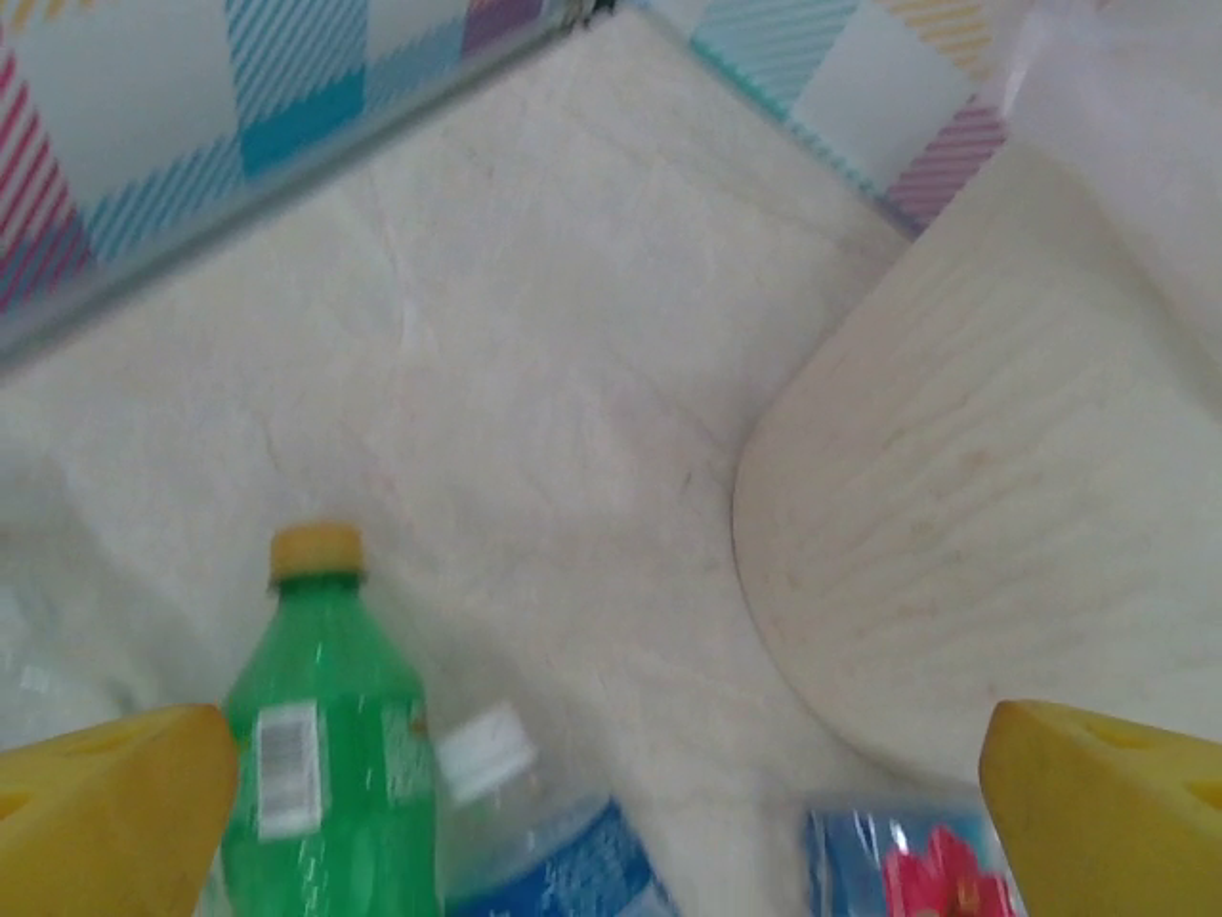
Which direction, right or left, would a camera pan that heads away from the yellow cap at 325,545?
right
If the robot turned its wrist camera as little as possible so that the yellow cap at 325,545 just slipped out of view, would it turn right or left?
right
